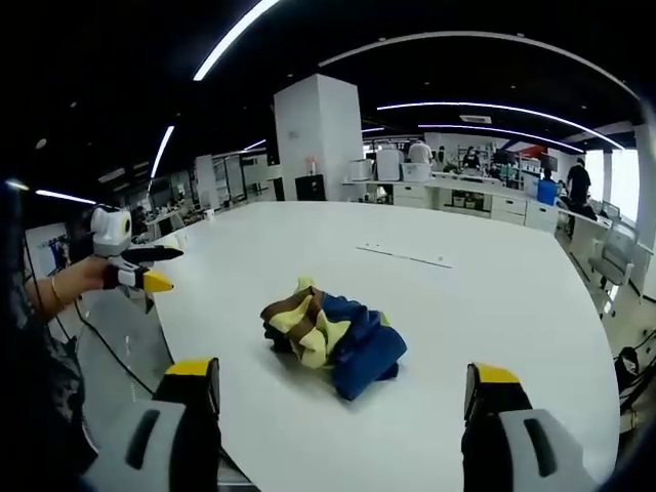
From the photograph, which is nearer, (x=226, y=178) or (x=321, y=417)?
(x=321, y=417)

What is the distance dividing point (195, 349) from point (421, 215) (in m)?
0.967

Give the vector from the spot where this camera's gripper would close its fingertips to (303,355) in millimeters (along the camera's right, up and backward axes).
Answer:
(-55, -61, -124)

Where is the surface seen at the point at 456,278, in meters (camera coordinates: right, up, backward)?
(0.273, -0.037, -0.450)

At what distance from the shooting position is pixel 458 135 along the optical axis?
4.947 metres

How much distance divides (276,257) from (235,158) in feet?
21.329

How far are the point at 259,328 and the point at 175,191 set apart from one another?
651.2cm

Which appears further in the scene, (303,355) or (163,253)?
(163,253)

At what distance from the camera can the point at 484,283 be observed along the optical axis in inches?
16.33

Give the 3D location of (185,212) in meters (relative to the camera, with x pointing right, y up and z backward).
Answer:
(-3.855, 1.245, -4.339)

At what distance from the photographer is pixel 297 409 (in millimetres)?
220

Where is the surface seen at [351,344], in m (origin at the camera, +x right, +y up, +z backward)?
(0.016, -0.104, -0.259)

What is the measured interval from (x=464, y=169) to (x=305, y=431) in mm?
5813

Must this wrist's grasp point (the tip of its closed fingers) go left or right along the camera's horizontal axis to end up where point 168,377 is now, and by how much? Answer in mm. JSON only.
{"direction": "left", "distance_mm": 87}

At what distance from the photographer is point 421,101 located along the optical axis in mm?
3596

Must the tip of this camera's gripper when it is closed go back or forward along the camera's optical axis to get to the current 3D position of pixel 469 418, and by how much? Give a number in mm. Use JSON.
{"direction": "back", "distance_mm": 68}

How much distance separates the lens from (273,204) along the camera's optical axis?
1623 mm

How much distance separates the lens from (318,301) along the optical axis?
0.289 meters

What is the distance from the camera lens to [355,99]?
282.1 cm

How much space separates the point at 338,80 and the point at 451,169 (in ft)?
11.145

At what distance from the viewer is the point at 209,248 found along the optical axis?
832 millimetres

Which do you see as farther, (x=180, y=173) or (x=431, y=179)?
(x=180, y=173)

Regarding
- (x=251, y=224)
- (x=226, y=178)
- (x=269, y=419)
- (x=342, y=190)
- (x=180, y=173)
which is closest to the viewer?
(x=269, y=419)

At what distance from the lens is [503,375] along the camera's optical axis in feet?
0.226

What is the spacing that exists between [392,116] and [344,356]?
6702 millimetres

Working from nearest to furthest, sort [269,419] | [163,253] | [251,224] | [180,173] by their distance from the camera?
[269,419] < [163,253] < [251,224] < [180,173]

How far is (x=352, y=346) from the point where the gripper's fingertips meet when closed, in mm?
139
